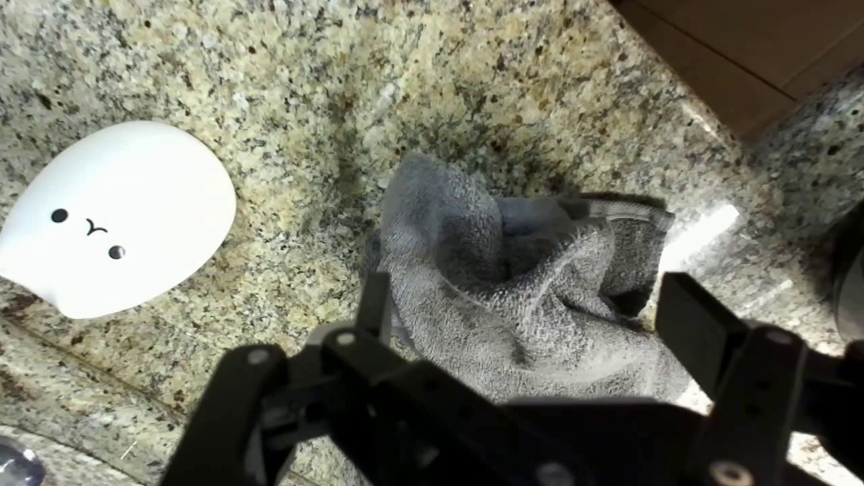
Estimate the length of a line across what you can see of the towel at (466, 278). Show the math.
Physical size ≈ 22.9 cm
Edges: (365, 258), (640, 313)
Size in pixels = √((640 - 365)² + (313 - 258)²) = 280 px
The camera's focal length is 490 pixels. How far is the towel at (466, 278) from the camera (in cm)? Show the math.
Distance from the camera = focal length × physical size / size in pixels = 490 × 22.9 / 280 = 40.1 cm
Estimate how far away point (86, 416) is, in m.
0.415
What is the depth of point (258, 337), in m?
0.509
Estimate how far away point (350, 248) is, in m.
0.434
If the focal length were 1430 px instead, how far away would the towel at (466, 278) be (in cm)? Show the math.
Distance from the camera = focal length × physical size / size in pixels = 1430 × 22.9 / 280 = 117.0 cm
